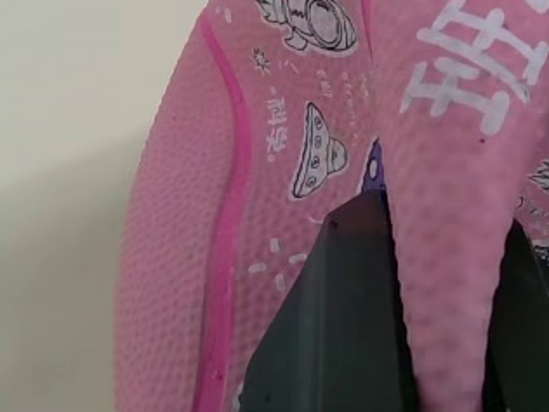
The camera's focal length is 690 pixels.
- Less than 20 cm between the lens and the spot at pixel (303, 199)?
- yes
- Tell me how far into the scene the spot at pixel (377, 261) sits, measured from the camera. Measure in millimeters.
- 68 mm
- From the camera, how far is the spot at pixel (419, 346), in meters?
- 0.061 m
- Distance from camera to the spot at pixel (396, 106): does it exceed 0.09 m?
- no
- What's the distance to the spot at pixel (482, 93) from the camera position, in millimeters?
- 63 mm
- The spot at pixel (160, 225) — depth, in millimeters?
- 127 mm
